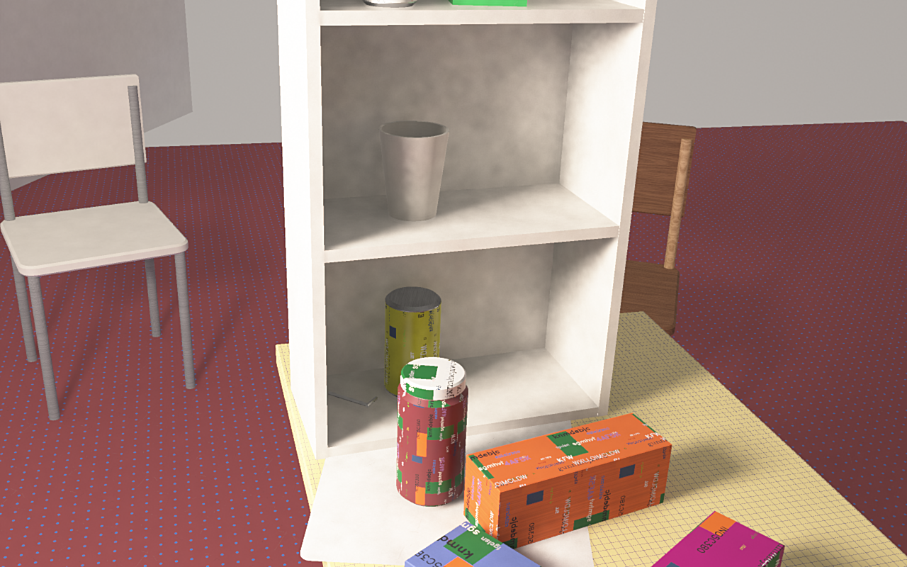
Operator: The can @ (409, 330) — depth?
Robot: In this image, the depth of the can @ (409, 330) is roughly 108.2cm.
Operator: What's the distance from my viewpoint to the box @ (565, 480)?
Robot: The z-distance from the camera to the box @ (565, 480) is 89.5cm.
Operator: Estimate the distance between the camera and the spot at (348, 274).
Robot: The spot at (348, 274) appears at a camera distance of 112.5cm.
